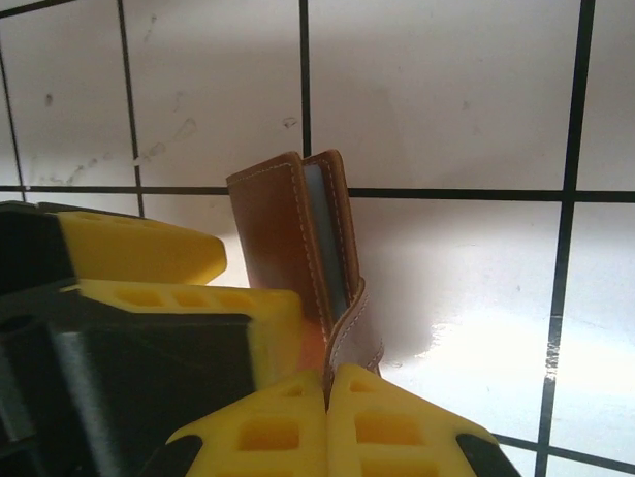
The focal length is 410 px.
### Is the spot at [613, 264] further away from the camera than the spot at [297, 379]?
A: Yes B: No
A

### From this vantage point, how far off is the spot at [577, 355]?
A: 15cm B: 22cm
A

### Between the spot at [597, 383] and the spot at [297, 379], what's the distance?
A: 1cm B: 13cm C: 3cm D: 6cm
B

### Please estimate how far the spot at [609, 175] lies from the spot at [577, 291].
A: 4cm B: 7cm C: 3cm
A

